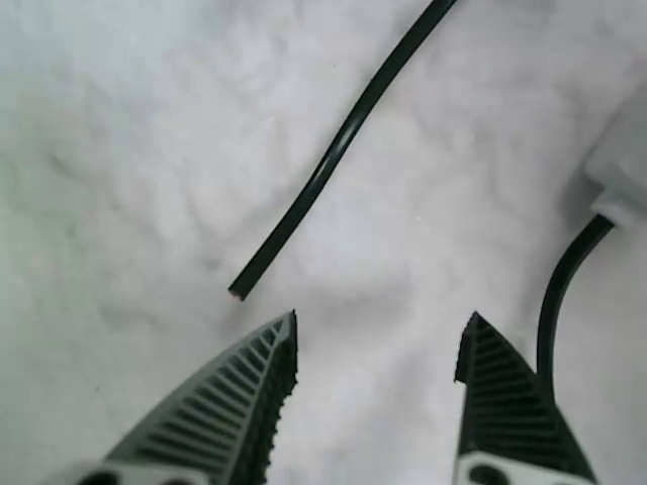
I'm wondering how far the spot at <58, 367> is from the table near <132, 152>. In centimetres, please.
7.5 cm.
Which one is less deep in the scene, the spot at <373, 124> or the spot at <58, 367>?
The spot at <373, 124>.
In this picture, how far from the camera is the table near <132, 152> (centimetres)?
13.4 cm.
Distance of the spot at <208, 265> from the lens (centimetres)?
13.7 cm.
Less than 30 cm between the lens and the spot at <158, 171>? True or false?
True.
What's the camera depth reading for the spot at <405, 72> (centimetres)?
12.2 cm.
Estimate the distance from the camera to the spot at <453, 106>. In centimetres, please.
12.2 cm.
